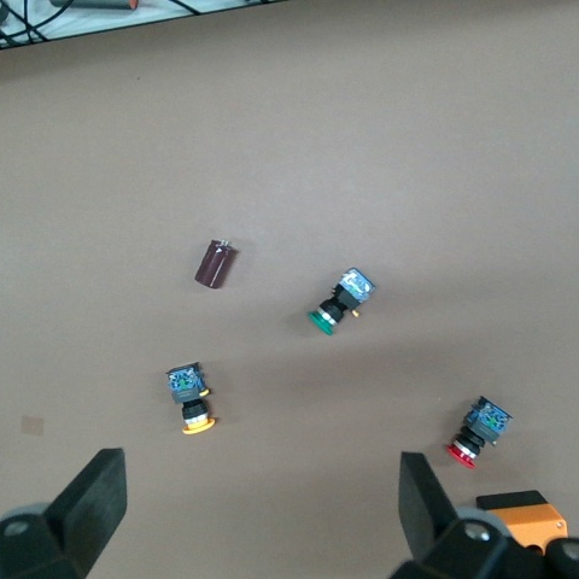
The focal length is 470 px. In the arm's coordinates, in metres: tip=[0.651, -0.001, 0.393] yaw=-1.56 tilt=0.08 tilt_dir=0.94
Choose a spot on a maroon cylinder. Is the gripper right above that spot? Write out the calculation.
Maroon cylinder: pixel (220, 253)
Going straight down, the gripper lands at: (307, 319)
Gap right in the picture ≈ -0.097 m
Gap up in the picture ≈ 0.079 m
Picture right, in the arm's axes = (cos(yaw), sin(yaw)) = (cos(-1.56), sin(-1.56)) = (0.011, -1.000)
Picture up, in the arm's axes = (-sin(yaw), cos(yaw)) = (1.000, 0.011)
Move = gap right * picture right + gap up * picture up = -0.097 * (0.011, -1.000) + 0.079 * (1.000, 0.011) = (0.078, 0.098) m
New position = tip + move = (0.651, -0.001) + (0.078, 0.098) = (0.729, 0.097) m
Distance to move = sqrt(0.078^2 + 0.098^2) = 0.125 m
Lined up (within 0.02 m)? 0.125 >= 0.02, so no
